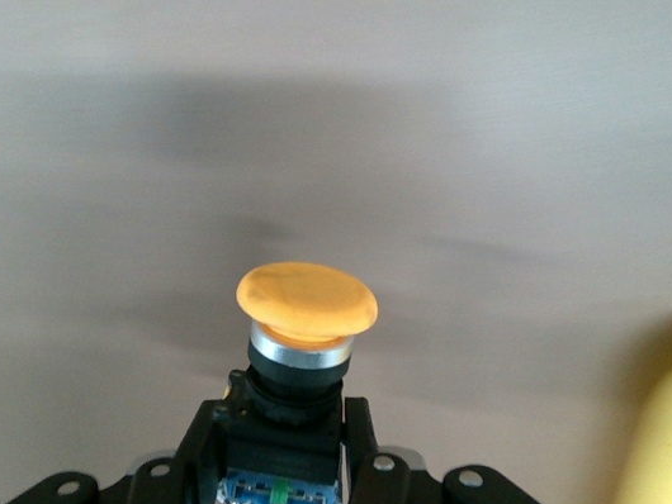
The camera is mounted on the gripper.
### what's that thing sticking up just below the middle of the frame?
It looks like a mushroom-style push button with an orange-yellow cap and a silver collar.

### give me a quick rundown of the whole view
An orange-yellow mushroom-shaped cap with a silver collar sits on a black bracket with screws or holes along its arms, and part of a blue component shows below it. Behind it is a plain grey surface with soft shadows. A blurry yellow shape pokes in at the lower right.

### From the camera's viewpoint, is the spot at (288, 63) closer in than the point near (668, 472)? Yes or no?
yes

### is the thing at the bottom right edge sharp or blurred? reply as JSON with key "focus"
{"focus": "blurred"}

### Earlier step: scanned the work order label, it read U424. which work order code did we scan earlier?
The scanned work order code was U424.

